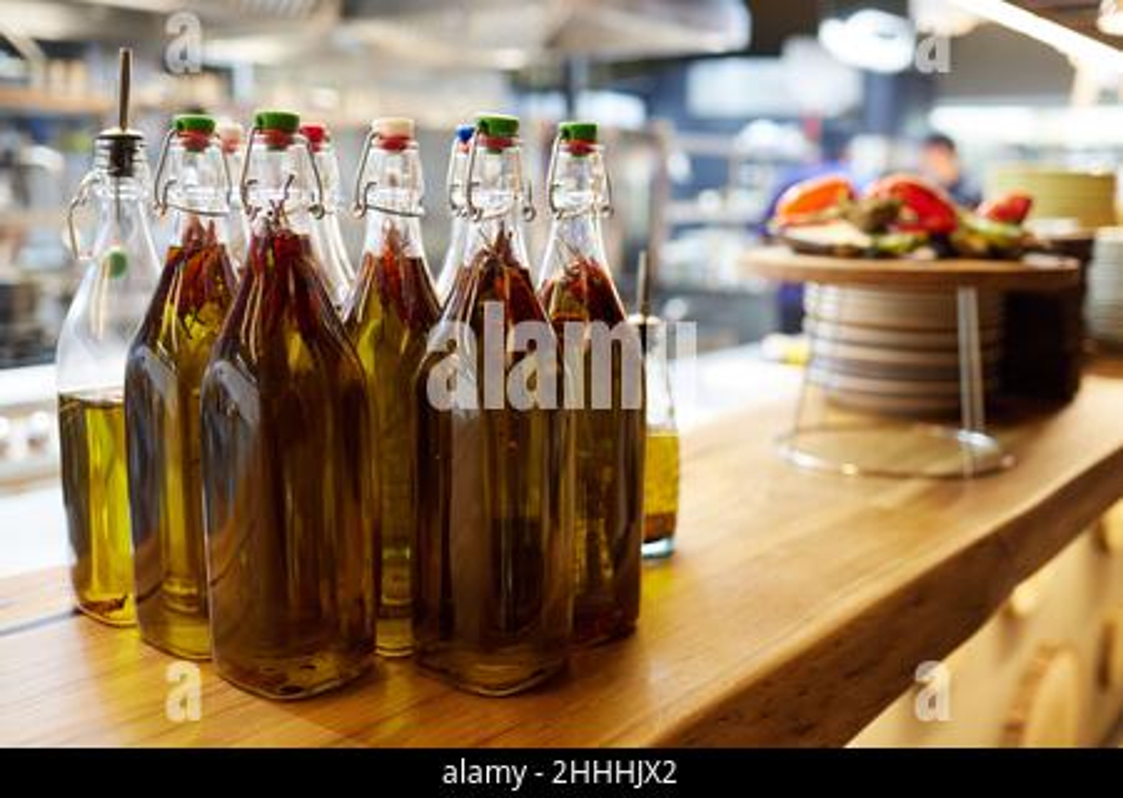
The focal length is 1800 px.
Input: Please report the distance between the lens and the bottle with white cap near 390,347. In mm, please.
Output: 1078mm
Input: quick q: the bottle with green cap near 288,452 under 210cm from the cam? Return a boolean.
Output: True
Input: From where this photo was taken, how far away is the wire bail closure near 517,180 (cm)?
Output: 99.9cm
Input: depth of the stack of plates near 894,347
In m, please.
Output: 1.882m
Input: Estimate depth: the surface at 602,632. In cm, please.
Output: 111.6cm
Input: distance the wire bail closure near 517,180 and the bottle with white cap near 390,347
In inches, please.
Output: 5.6in
